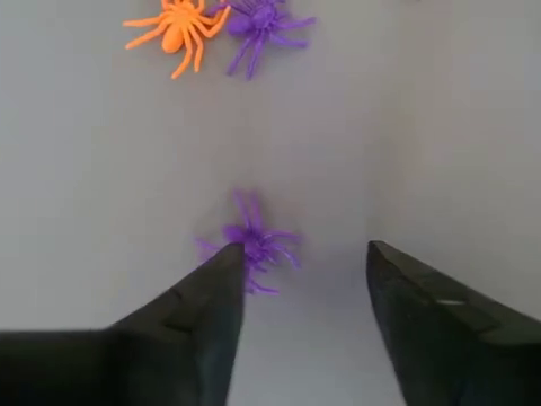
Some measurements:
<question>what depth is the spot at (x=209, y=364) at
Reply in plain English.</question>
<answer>From the viewpoint of this photo, the spot at (x=209, y=364) is 0.067 metres away.</answer>
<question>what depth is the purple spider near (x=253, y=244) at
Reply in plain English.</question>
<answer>From the viewpoint of this photo, the purple spider near (x=253, y=244) is 0.124 metres away.</answer>
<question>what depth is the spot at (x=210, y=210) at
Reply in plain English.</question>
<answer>From the viewpoint of this photo, the spot at (x=210, y=210) is 0.125 metres away.</answer>
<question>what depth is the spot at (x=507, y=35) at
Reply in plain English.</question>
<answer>From the viewpoint of this photo, the spot at (x=507, y=35) is 0.111 metres away.</answer>
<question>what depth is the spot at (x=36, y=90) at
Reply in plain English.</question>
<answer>From the viewpoint of this photo, the spot at (x=36, y=90) is 0.131 metres away.</answer>
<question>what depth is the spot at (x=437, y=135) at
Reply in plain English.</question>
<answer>From the viewpoint of this photo, the spot at (x=437, y=135) is 0.115 metres away.</answer>
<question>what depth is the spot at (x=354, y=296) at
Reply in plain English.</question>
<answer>From the lens, the spot at (x=354, y=296) is about 0.120 metres away.</answer>
